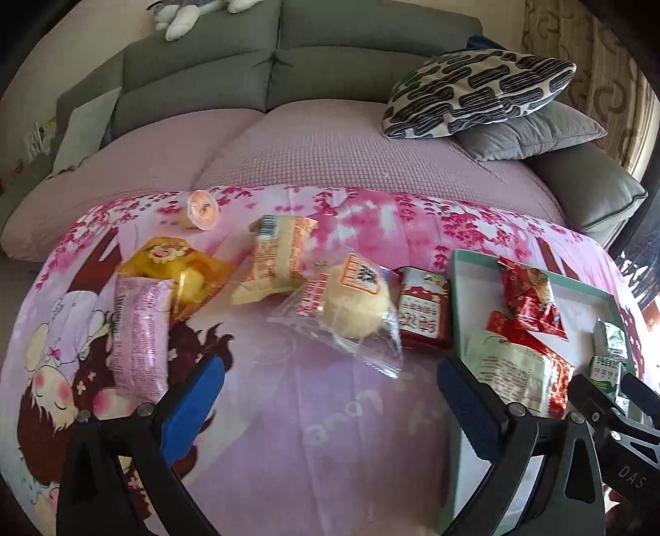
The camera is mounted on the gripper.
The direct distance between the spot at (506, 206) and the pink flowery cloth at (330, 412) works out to 15 inches.
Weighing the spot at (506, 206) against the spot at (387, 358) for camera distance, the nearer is the spot at (387, 358).
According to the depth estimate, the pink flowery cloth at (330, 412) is 6 inches from the camera.
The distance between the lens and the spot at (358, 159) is 14 inches.
